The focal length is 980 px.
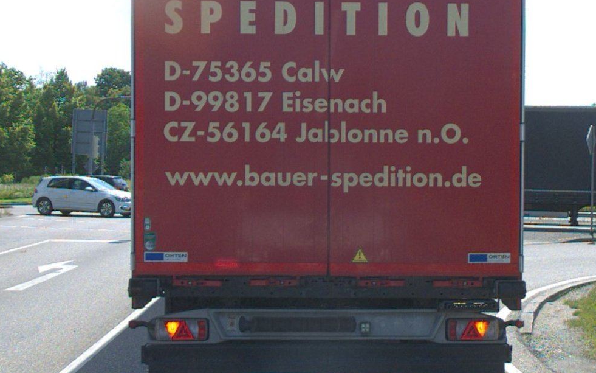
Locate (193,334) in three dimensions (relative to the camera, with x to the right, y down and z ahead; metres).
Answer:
(-0.68, 0.93, 6.47)

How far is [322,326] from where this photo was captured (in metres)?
6.50

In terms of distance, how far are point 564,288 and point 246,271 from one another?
30.2 ft

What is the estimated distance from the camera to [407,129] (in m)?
6.42

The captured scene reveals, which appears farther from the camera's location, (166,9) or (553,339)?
(553,339)

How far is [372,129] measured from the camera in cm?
646

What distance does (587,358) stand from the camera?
30.4 feet

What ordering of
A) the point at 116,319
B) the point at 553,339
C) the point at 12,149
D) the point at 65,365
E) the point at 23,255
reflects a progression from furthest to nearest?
the point at 12,149
the point at 23,255
the point at 116,319
the point at 553,339
the point at 65,365

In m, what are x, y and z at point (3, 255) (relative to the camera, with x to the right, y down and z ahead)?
(-5.72, 1.28, 19.26)

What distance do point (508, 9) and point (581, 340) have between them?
503 centimetres

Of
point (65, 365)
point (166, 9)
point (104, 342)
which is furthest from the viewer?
point (104, 342)

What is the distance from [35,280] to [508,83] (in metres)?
10.3

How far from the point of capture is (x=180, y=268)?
20.7 feet

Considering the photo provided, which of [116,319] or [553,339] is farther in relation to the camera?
[116,319]

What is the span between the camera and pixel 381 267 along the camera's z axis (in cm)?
629

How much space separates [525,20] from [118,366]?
4313mm

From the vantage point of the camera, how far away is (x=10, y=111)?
3024 inches

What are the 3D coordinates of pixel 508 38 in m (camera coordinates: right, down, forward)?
(1.36, -0.91, 6.29)

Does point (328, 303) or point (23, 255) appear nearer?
point (328, 303)

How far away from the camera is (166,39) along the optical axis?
6280 mm

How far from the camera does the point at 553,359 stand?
909cm

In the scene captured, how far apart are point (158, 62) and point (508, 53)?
225 centimetres

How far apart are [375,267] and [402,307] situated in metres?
2.26
